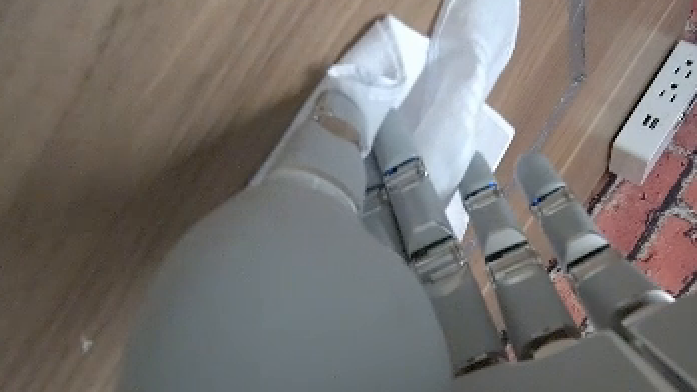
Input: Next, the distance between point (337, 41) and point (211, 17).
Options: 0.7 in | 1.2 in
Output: 1.2 in
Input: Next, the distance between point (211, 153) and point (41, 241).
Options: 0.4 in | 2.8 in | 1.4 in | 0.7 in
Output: 1.4 in
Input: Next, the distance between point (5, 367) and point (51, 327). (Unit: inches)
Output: 0.4 in
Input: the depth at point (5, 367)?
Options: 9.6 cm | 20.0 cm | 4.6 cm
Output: 9.6 cm
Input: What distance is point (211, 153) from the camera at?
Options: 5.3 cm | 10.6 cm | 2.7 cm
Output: 10.6 cm
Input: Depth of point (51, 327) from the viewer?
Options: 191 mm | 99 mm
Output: 99 mm
